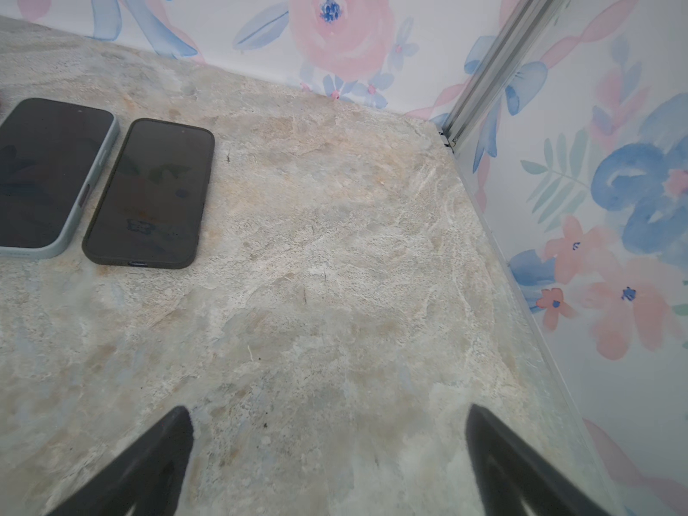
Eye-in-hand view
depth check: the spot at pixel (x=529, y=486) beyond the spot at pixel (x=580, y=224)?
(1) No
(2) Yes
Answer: 1
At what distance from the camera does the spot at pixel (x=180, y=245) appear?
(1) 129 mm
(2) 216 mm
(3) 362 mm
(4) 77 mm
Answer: 2
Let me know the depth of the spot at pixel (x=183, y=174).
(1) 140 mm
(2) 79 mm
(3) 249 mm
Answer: 3
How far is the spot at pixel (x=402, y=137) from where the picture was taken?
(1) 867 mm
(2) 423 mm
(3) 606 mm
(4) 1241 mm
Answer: 2
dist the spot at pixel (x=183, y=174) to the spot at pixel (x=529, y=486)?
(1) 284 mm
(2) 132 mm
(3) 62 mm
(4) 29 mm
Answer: 1
